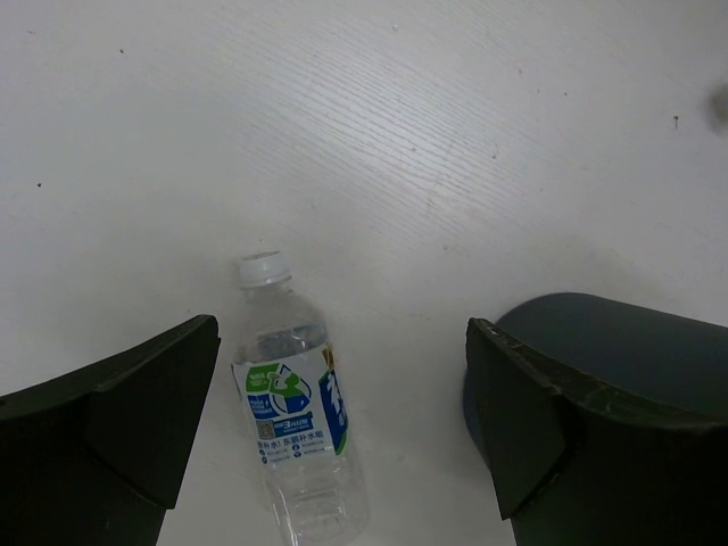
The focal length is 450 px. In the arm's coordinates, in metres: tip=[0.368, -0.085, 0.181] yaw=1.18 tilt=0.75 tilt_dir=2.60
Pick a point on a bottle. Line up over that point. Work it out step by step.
Bottle: at (284, 370)
Spot straight below the gripper: (316, 267)
Offset right in the image ≈ -0.022 m
Offset up in the image ≈ -0.054 m
Image right, in the arm's axes = (cos(yaw), sin(yaw)) = (cos(1.18), sin(1.18)) = (0.381, 0.925)
Image up, in the arm's axes = (-sin(yaw), cos(yaw)) = (-0.925, 0.381)
Move = offset right * image right + offset up * image up = -0.022 * (0.381, 0.925) + (-0.054) * (-0.925, 0.381) = (0.042, -0.041) m
Goal = tip + move = (0.368, -0.085) + (0.042, -0.041) = (0.410, -0.126) m
Distance to move = sqrt(0.042^2 + (-0.041)^2) = 0.059 m
Already lined up (within 0.02 m)? 0.059 >= 0.02, so no
